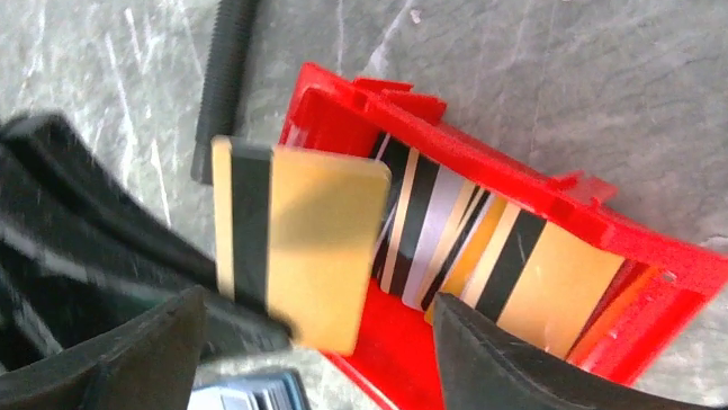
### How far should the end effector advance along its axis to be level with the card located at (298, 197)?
Depth-wise, along the approach, the card located at (298, 197) lies in front of the fingers by 2.8 centimetres.

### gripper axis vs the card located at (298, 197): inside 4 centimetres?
yes

